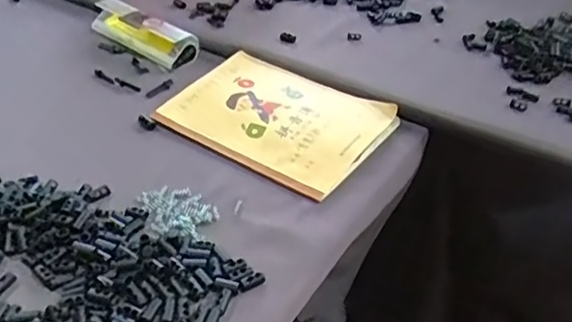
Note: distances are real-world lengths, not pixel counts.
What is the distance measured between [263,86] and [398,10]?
242 millimetres

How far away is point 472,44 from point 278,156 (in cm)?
30.7

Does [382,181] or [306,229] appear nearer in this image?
[306,229]

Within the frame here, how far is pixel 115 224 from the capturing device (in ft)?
1.558

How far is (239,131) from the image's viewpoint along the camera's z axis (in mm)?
570

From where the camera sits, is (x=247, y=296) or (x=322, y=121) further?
(x=322, y=121)

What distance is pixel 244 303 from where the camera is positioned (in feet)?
1.371

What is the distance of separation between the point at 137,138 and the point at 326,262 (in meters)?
0.255

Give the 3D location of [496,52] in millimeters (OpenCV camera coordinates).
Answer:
(247, -127, 673)

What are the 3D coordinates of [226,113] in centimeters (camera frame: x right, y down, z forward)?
(-6.1, -4.8, 59.0)

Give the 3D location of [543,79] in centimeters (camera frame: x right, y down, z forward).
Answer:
(28.0, -8.8, 62.2)

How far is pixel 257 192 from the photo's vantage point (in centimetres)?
51.2

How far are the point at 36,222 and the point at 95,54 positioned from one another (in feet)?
0.979

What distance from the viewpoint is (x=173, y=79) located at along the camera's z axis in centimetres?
65.5

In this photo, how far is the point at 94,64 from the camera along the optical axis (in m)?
0.690

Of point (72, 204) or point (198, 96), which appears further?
point (198, 96)

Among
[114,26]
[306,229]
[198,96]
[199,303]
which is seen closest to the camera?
[199,303]

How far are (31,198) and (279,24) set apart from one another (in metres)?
0.357

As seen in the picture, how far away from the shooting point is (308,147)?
0.544 m

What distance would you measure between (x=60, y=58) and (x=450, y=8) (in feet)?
1.639

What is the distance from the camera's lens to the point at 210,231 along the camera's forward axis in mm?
472

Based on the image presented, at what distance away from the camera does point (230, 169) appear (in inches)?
21.28

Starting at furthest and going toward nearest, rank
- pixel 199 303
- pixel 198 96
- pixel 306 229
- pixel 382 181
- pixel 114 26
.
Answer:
pixel 114 26
pixel 198 96
pixel 382 181
pixel 306 229
pixel 199 303
